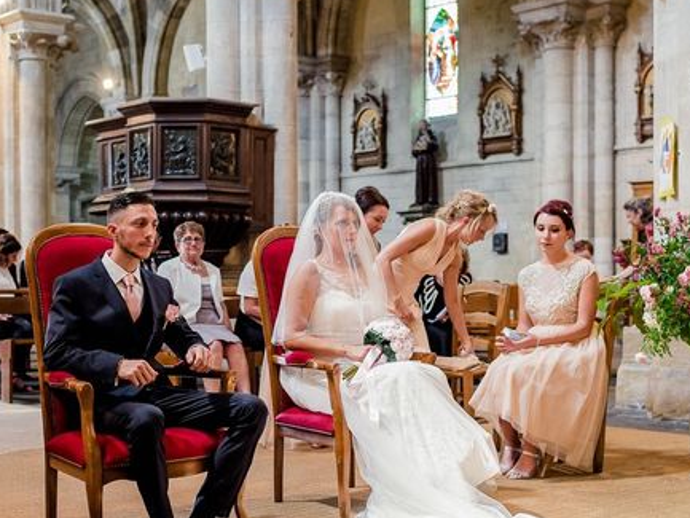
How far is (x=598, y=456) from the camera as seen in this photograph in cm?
576

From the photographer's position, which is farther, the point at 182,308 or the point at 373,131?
the point at 373,131

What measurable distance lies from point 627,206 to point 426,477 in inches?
204

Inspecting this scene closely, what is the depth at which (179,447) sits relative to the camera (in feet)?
12.9

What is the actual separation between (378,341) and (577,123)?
1249 centimetres

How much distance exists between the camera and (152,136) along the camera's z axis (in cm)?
970

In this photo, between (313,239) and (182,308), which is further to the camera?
(182,308)

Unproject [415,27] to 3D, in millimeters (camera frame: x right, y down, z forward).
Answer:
(1210, -3998, 19310)

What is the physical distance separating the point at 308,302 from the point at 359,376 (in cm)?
44

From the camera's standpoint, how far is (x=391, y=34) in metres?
19.7

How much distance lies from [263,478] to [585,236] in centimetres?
1189

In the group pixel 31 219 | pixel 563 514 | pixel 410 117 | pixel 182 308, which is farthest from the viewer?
pixel 410 117

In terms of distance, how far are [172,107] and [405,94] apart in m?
10.2

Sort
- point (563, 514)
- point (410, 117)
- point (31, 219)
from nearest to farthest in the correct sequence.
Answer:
point (563, 514) < point (31, 219) < point (410, 117)

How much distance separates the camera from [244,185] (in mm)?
10109

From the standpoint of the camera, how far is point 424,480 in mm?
4422

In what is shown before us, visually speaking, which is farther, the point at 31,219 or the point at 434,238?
the point at 31,219

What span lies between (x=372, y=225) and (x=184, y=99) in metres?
4.20

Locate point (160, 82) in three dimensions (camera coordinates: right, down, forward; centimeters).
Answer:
(-393, -376, 2348)

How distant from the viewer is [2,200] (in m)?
15.2

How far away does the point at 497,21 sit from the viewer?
17.9 m

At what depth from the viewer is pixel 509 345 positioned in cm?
584

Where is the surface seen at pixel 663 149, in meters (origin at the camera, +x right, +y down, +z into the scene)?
(2.14, -0.74, 7.62)
